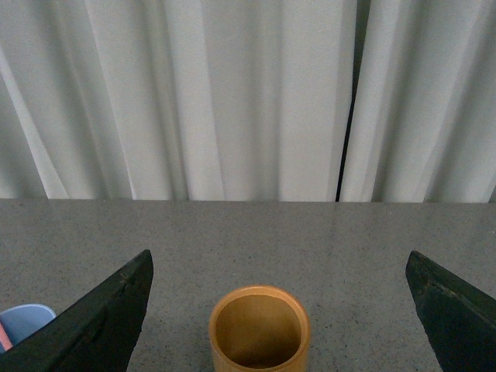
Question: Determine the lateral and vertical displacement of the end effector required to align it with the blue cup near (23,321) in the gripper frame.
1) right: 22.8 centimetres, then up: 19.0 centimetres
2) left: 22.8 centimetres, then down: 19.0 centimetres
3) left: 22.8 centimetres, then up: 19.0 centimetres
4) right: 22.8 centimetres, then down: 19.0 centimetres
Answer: 2

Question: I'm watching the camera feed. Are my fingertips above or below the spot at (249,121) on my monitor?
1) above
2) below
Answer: 2

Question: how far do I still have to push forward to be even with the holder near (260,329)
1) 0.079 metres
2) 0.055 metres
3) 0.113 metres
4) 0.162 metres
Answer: 3

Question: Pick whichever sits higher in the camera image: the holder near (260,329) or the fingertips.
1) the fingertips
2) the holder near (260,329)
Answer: 1

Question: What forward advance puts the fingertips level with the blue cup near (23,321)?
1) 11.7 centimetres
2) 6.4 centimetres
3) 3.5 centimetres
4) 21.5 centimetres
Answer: 1

